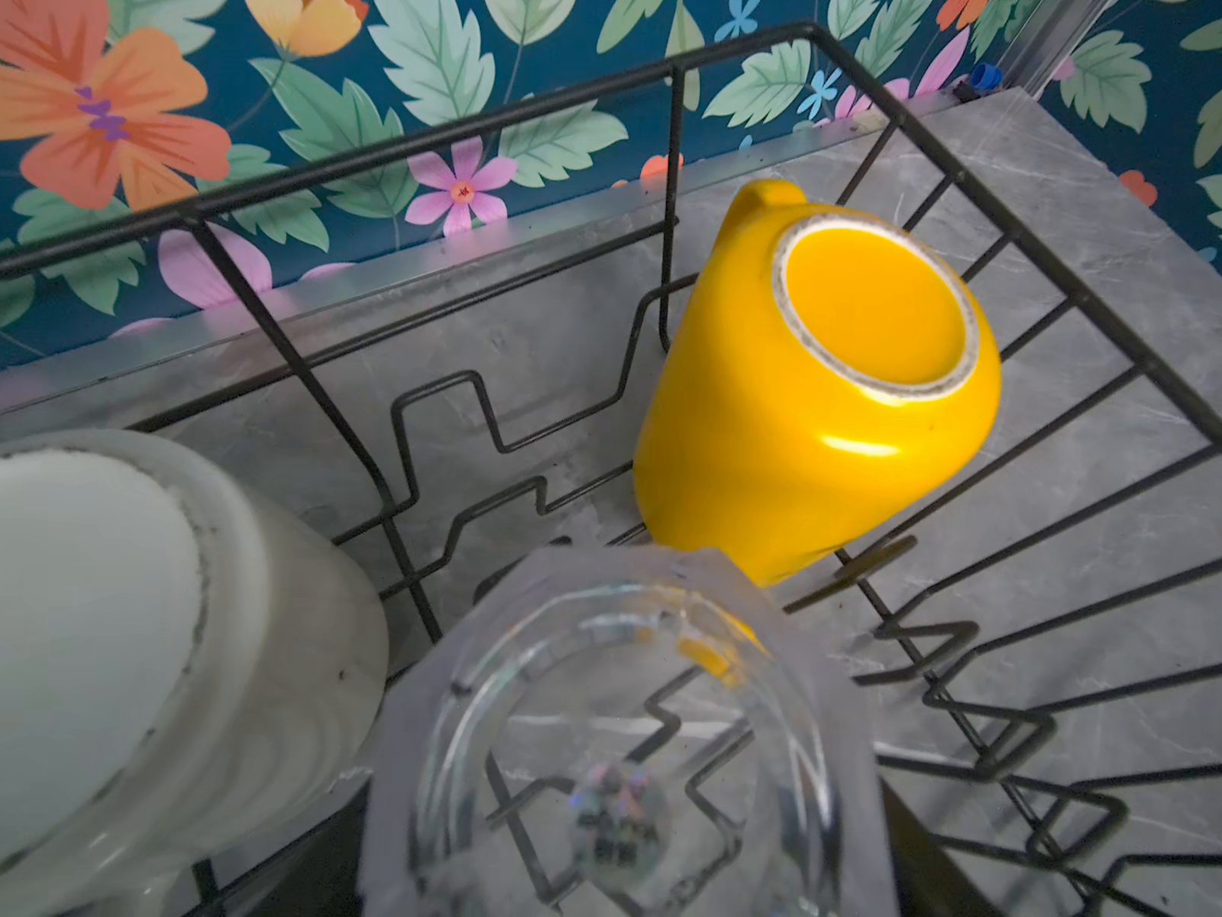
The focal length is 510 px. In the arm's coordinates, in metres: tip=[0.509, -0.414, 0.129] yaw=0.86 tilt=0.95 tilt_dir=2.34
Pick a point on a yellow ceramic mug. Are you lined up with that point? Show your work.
Yellow ceramic mug: pixel (824, 406)
Going straight down, the gripper lands at: (590, 757)
Error right in the picture ≈ 0.041 m
Error up in the picture ≈ 0.061 m
Picture right, in the arm's axes = (cos(yaw), sin(yaw)) = (cos(0.86), sin(0.86)) = (0.652, 0.758)
Picture up, in the arm's axes = (-sin(yaw), cos(yaw)) = (-0.758, 0.652)
Move = error right × picture right + error up × picture up = 0.041 × (0.652, 0.758) + 0.061 × (-0.758, 0.652) = (-0.020, 0.071) m
New position = tip + move = (0.509, -0.414) + (-0.020, 0.071) = (0.489, -0.343) m
Distance to move = √((-0.020)² + 0.071²) = 0.074 m
Lined up (within 0.02 m)? 0.074 ≥ 0.02, so no
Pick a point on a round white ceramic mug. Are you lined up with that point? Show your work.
Round white ceramic mug: pixel (157, 644)
Going straight down, the gripper lands at: (590, 757)
Error right in the picture ≈ -0.084 m
Error up in the picture ≈ 0.018 m
Picture right, in the arm's axes = (cos(yaw), sin(yaw)) = (cos(0.86), sin(0.86)) = (0.652, 0.758)
Picture up, in the arm's axes = (-sin(yaw), cos(yaw)) = (-0.758, 0.652)
Move = error right × picture right + error up × picture up = -0.084 × (0.652, 0.758) + 0.018 × (-0.758, 0.652) = (-0.068, -0.052) m
New position = tip + move = (0.509, -0.414) + (-0.068, -0.052) = (0.441, -0.466) m
Distance to move = √((-0.068)² + (-0.052)²) = 0.086 m
Lined up (within 0.02 m)? 0.086 ≥ 0.02, so no
